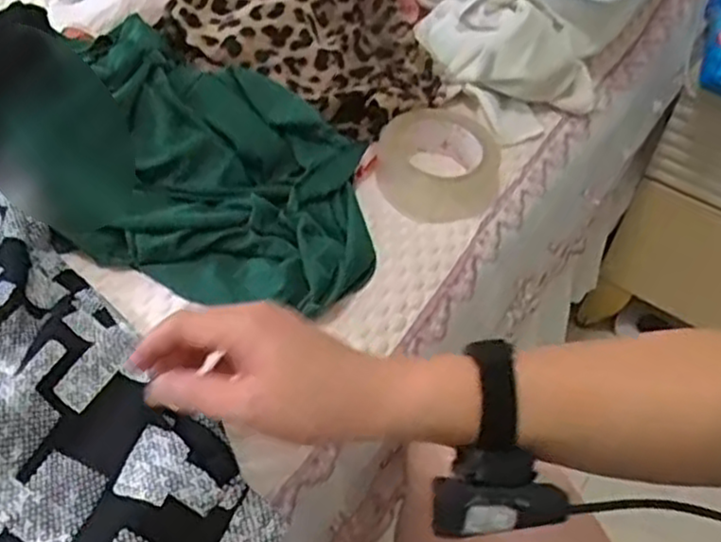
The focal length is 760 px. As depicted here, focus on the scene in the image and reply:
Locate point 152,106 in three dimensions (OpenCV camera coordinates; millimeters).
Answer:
(-178, -141, 641)

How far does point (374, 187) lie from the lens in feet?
2.209

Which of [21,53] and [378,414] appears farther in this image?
[21,53]

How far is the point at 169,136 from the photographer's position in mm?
627

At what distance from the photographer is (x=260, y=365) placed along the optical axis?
1.319 ft

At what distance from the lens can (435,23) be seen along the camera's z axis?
2.546ft

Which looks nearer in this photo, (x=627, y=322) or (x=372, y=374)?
(x=372, y=374)

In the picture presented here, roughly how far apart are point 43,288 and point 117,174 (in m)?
0.112

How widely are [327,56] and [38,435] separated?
42.9cm

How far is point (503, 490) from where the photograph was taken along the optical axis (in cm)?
40.0

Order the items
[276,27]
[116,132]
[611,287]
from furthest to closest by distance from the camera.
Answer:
1. [611,287]
2. [276,27]
3. [116,132]

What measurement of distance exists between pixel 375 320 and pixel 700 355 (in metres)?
0.265

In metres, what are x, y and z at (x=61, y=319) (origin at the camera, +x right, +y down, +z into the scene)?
(-0.212, 0.034, 0.532)

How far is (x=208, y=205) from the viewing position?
62.1 cm

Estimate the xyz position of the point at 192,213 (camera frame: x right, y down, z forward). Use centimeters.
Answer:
(-13.8, -4.7, 61.8)

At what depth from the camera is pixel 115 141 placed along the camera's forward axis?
24.20 inches

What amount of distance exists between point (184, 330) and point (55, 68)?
36.1 cm

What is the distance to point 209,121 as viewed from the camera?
0.656 metres

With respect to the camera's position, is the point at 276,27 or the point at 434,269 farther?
the point at 276,27

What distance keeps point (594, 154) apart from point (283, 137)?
35.2 cm

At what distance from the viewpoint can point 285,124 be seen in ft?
2.193

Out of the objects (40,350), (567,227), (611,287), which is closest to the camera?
(40,350)

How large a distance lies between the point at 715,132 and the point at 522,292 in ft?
1.084
